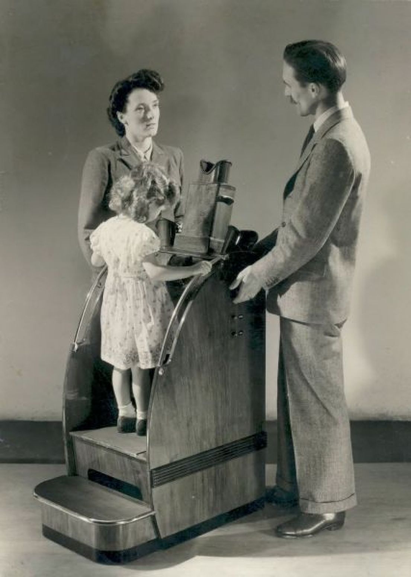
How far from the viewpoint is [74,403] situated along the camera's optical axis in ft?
11.2

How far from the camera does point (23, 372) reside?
451cm

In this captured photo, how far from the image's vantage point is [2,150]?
4297 millimetres

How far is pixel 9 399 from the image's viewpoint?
452cm

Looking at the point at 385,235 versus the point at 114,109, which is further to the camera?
the point at 385,235

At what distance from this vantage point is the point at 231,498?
11.2ft

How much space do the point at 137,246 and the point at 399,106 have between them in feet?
6.41

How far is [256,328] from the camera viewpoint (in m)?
3.43

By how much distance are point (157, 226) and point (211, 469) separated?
112cm

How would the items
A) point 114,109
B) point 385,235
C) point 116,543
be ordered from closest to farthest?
point 116,543 → point 114,109 → point 385,235

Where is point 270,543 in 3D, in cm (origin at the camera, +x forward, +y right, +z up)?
(324, 28, -111)

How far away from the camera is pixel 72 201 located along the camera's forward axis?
4344mm

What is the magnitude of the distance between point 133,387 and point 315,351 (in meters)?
0.80

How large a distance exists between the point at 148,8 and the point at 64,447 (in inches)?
93.9

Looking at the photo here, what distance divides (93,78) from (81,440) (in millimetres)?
2029

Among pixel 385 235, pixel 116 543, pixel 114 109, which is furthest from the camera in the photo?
pixel 385 235

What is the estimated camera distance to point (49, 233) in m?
4.39

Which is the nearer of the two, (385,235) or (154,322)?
(154,322)

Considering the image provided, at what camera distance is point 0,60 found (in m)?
4.20

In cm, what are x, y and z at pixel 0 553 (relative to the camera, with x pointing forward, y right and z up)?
(315, -86, -112)

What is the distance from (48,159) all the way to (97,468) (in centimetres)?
187

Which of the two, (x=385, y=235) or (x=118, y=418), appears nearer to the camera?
(x=118, y=418)

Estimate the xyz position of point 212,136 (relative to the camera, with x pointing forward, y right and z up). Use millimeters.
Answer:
(4234, 42, 865)
